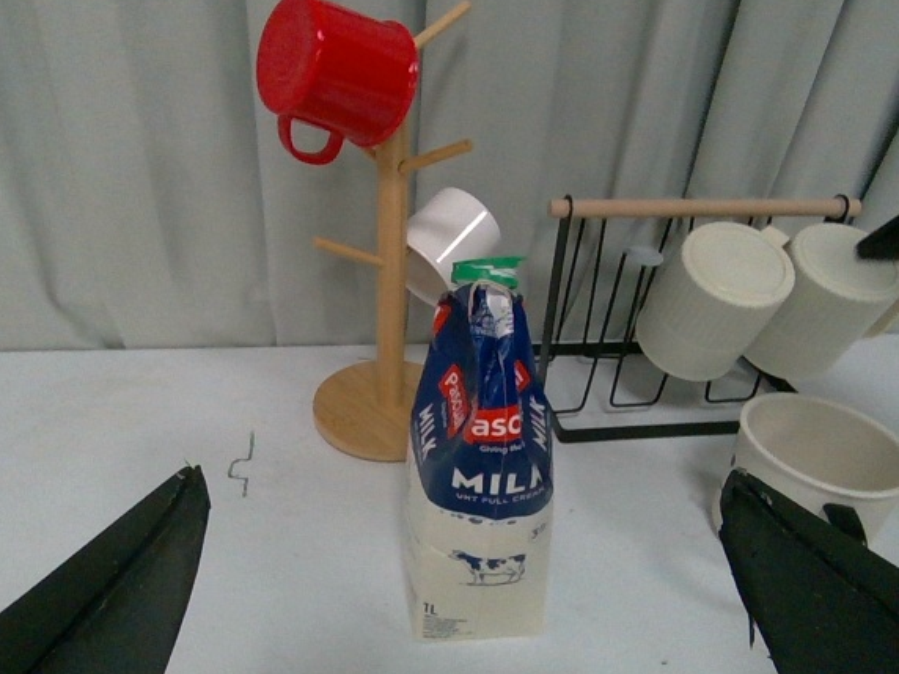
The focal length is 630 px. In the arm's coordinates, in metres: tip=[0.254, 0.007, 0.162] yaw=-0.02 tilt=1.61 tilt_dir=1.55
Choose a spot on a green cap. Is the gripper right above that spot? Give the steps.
Green cap: pixel (499, 269)
Going straight down, the gripper lands: below the picture
Error right in the picture ≈ 0.038 m
Error up in the picture ≈ 0.181 m
Picture right, in the arm's axes = (cos(yaw), sin(yaw)) = (cos(-0.02), sin(-0.02)) = (1.000, -0.020)
Picture up, in the arm's axes = (-sin(yaw), cos(yaw)) = (0.020, 1.000)
Move = error right × picture right + error up × picture up = 0.038 × (1.000, -0.020) + 0.181 × (0.020, 1.000) = (0.042, 0.180) m
Target = tip + move = (0.254, 0.007) + (0.042, 0.180) = (0.296, 0.187) m
Length of the move = √(0.042² + 0.180²) = 0.185 m
Lined up (within 0.02 m)? 0.185 ≥ 0.02, so no
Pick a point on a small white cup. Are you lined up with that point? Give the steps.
Small white cup: pixel (712, 299)
Going straight down, the gripper lands: below the picture
Error right in the picture ≈ 0.201 m
Error up in the picture ≈ 0.289 m
Picture right, in the arm's axes = (cos(yaw), sin(yaw)) = (cos(-0.02), sin(-0.02)) = (1.000, -0.020)
Picture up, in the arm's axes = (-sin(yaw), cos(yaw)) = (0.020, 1.000)
Move = error right × picture right + error up × picture up = 0.201 × (1.000, -0.020) + 0.289 × (0.020, 1.000) = (0.207, 0.285) m
Target = tip + move = (0.254, 0.007) + (0.207, 0.285) = (0.461, 0.292) m
Length of the move = √(0.207² + 0.285²) = 0.352 m
Lined up (within 0.02 m)? 0.352 ≥ 0.02, so no
